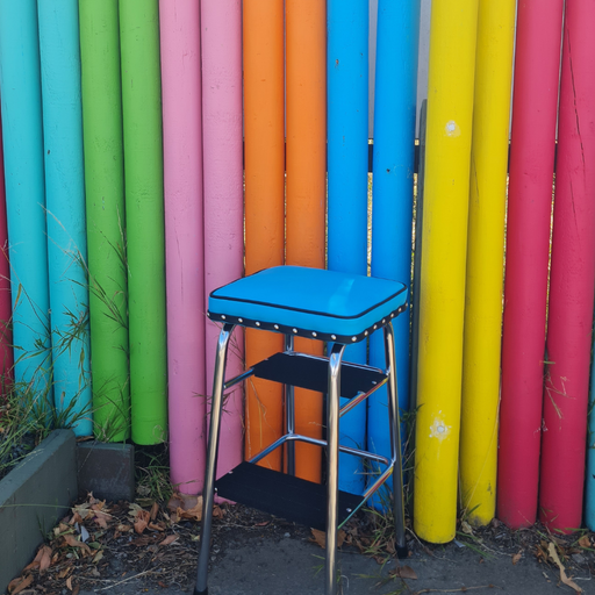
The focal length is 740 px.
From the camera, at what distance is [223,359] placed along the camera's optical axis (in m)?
2.28

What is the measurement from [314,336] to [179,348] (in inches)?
39.7

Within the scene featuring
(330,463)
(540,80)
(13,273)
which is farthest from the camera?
(13,273)

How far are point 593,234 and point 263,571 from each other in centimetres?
168

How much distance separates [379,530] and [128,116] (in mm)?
1830

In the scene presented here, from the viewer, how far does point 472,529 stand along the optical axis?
2879mm

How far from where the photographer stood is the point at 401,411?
2881mm

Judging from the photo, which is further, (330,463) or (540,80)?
(540,80)

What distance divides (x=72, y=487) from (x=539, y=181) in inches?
84.1

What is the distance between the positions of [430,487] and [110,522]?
4.07 ft

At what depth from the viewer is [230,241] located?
2.82 m

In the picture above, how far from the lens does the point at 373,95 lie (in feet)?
9.13

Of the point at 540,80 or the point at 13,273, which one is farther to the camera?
the point at 13,273

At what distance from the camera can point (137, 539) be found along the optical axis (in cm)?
283

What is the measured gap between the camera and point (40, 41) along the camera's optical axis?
9.23 ft

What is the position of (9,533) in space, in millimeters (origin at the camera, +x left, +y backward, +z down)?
(957, -2500, 787)

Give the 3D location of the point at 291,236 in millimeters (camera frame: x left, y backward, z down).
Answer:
(24, -2794, -230)

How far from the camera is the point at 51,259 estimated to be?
298 cm

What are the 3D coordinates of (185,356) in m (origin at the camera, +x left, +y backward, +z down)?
(0.44, -2.94, 0.23)

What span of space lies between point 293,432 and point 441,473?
56 cm

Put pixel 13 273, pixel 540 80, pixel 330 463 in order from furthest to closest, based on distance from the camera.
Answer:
pixel 13 273 → pixel 540 80 → pixel 330 463

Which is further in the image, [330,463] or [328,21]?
[328,21]

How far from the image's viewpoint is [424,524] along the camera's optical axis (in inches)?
110
